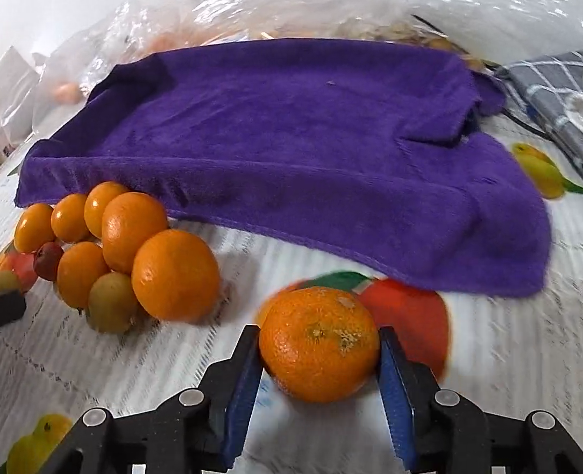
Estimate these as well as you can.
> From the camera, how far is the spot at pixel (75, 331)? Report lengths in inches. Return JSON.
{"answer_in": 5.7}
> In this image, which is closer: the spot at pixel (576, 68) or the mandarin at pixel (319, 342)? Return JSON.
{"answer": "mandarin at pixel (319, 342)"}
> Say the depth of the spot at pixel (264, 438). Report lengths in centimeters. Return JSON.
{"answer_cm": 10.5}
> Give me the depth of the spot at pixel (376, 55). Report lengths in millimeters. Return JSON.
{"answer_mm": 262}
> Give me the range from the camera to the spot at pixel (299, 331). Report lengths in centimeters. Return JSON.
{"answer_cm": 10.0}
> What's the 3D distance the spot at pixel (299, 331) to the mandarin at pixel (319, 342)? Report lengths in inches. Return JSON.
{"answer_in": 0.3}
